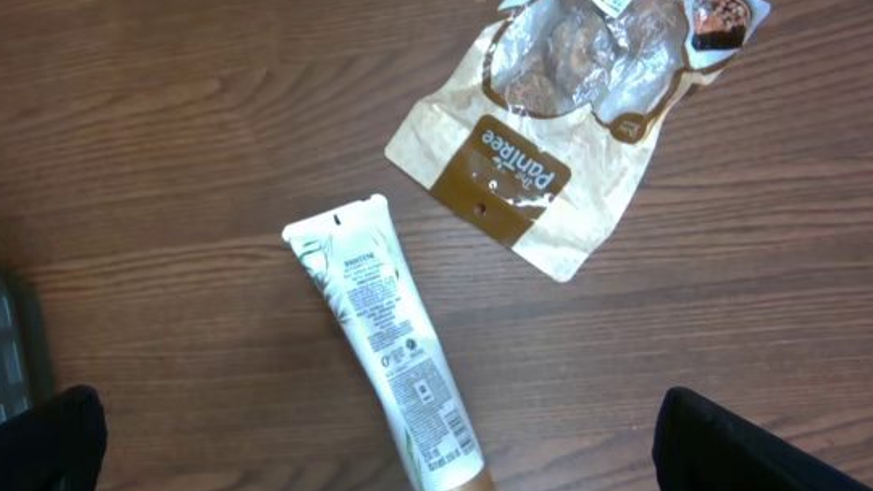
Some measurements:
Input: How far are the fingers' ends from the packet at (525, 142)?
1. 119.7 centimetres 2. 47.0 centimetres 3. 75.0 centimetres 4. 29.5 centimetres
Output: 4
Input: How far ahead of your fingertips is the tube, counting only the way the gripper faces?
1. 23.7 centimetres 2. 37.8 centimetres 3. 60.4 centimetres
Output: 1
Input: does the gripper need to shift left to line up with the tube
1. No 2. Yes
Output: 2
